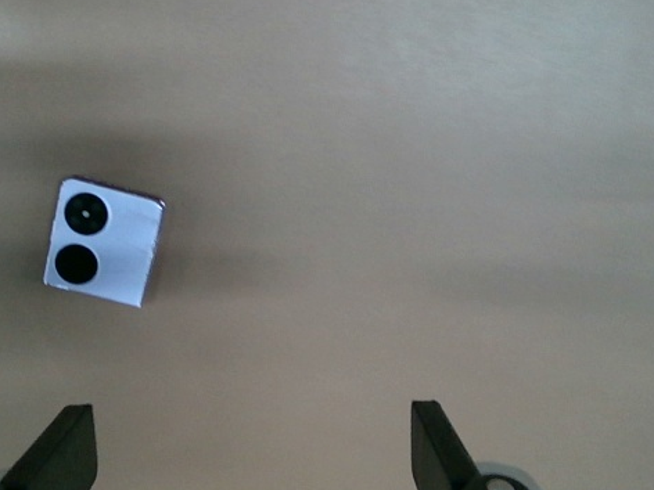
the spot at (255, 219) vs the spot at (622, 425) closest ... The spot at (255, 219).
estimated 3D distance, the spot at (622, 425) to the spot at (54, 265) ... 48.2 cm.
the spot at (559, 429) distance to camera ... 47.6 cm.
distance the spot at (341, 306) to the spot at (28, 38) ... 30.5 cm.
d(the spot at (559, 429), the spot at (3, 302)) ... 47.1 cm.
